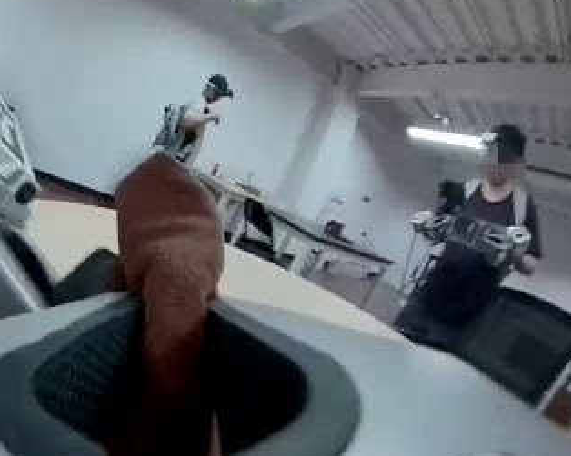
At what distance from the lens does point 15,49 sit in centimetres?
143.6

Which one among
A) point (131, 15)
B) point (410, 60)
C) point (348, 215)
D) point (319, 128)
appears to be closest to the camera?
point (131, 15)

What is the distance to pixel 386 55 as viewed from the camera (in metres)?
3.320

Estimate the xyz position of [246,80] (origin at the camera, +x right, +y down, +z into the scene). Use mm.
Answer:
(-390, -1823, 3145)

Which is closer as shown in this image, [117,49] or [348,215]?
[117,49]

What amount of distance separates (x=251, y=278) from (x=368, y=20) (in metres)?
3.358

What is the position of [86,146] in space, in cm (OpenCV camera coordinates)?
(-207.9, -82.2, 230.3)

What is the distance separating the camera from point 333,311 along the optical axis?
63.5cm

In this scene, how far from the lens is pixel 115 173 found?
2.613 meters

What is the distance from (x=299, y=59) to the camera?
3473 mm

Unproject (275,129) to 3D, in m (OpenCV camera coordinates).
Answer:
(-0.084, -1.304, 3.645)

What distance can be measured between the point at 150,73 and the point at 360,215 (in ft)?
13.953

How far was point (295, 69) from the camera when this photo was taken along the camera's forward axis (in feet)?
11.512

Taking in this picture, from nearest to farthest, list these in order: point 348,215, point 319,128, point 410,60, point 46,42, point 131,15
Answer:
point 46,42 < point 131,15 < point 410,60 < point 319,128 < point 348,215

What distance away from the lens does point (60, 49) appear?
5.715ft

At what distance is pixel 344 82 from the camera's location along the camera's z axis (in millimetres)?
3810

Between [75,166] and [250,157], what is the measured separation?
7.202 ft

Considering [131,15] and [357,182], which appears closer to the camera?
[131,15]

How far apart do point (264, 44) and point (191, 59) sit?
103.9 cm

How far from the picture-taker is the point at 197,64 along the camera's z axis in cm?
270.3

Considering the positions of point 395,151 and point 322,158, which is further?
point 395,151

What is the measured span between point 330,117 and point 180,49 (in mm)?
2249

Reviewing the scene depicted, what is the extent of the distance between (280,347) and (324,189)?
164.19 inches
